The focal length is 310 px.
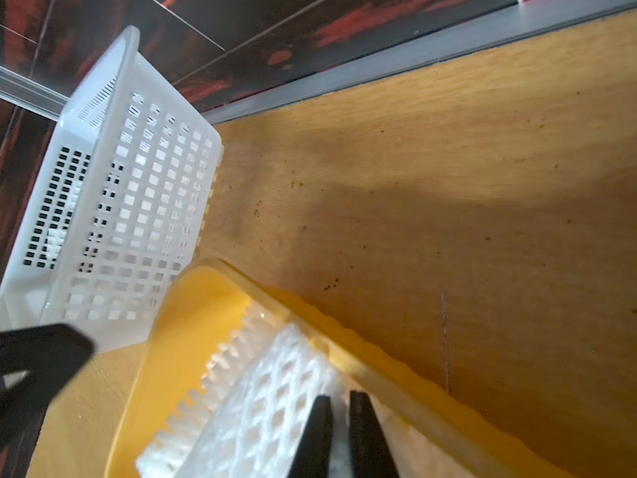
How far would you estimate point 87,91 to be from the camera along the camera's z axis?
0.372 m

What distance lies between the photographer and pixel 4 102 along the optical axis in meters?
0.539

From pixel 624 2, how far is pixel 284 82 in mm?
249

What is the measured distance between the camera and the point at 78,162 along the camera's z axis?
48.6 cm

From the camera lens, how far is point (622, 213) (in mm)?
105

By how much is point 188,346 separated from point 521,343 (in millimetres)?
185

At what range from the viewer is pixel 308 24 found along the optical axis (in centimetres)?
22.3

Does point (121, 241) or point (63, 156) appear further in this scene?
point (63, 156)

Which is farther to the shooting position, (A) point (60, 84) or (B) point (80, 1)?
(A) point (60, 84)

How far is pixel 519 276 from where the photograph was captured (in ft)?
0.404

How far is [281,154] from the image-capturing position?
0.256 meters

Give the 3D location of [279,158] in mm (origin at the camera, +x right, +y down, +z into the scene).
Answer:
(-31, -63, 258)

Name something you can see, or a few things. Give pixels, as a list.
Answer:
- flat foam net (264, 405)

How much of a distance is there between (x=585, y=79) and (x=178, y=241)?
0.991ft

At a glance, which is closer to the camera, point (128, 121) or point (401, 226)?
point (401, 226)

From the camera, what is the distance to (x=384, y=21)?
0.201 meters

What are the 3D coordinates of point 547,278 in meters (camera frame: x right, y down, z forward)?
(0.090, 0.014, 0.117)

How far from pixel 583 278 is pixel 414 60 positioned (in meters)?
0.150
